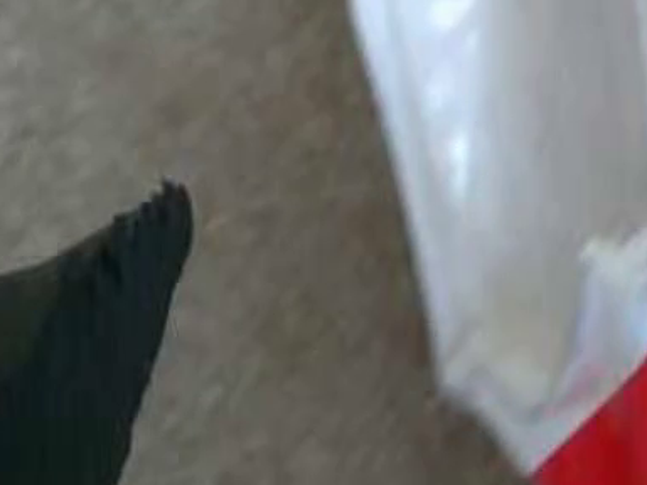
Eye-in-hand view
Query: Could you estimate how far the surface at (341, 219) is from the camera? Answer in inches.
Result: Close to 6.3 inches.
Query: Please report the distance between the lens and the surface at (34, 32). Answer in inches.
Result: Its depth is about 6.4 inches.
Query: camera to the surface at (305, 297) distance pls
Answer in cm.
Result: Somewhere near 16.0 centimeters.
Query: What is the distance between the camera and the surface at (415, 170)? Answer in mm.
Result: 152 millimeters or so.
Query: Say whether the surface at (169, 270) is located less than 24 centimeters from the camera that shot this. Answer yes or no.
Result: Yes
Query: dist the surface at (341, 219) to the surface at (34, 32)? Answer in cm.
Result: I'd say 6.2 centimeters.
